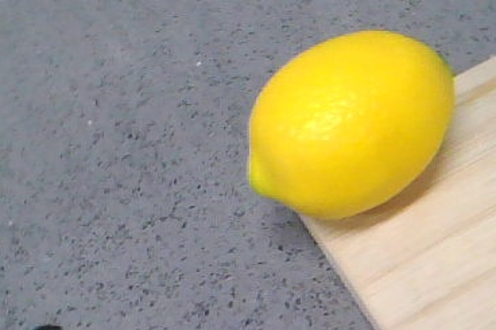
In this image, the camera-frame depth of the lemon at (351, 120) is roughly 22.7 centimeters.
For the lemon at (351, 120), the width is 6.7 centimeters.
